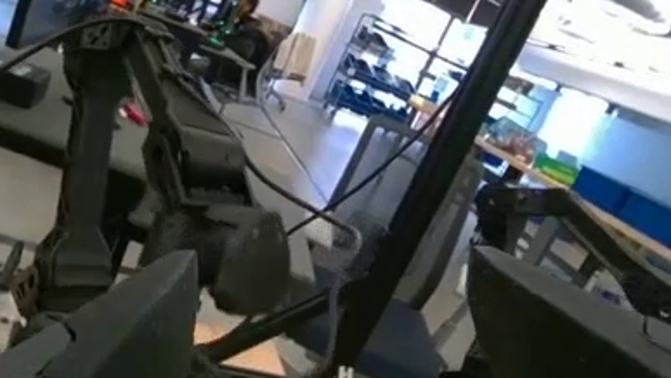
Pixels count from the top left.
More than 10 feet between the camera and the spot at (576, 4)? Answer: Yes.
How distant is the spot at (306, 25) from the spot at (89, 359)? Measure in feet. Answer in a sentence. Answer: The actual distance between the spot at (89, 359) and the spot at (306, 25) is close to 17.5 feet.
Estimate the camera's range to the spot at (659, 156). Measure in feet. Answer in a sentence. Answer: The spot at (659, 156) is at a depth of 16.3 feet.
I'd like to know how much farther the spot at (555, 54) is than the spot at (89, 359) from where the camera is. Measure in feet. Answer in a sentence. Answer: In this image, the spot at (555, 54) is behind the spot at (89, 359) by roughly 16.8 feet.
depth of the spot at (649, 149)
Measure in feet. Answer in a sentence. Answer: The camera is separated from the spot at (649, 149) by 16.4 feet.
Taking the spot at (649, 215) as the closer one, how much farther is the spot at (306, 25)? Measure in feet. Answer in a sentence. Answer: With the spot at (649, 215) set to zero depth, the spot at (306, 25) sits at 6.0 feet.
Measure the straight-line distance from the spot at (649, 149) to the spot at (555, 54). Measure in feet. Answer in a sentence. Answer: The distance separating the spot at (649, 149) and the spot at (555, 54) is roughly 3.7 feet.
dist the spot at (649, 215) to the spot at (659, 156)? Measure in feet. Answer in a sentence. Answer: The distance from the spot at (649, 215) to the spot at (659, 156) is 6.4 feet.
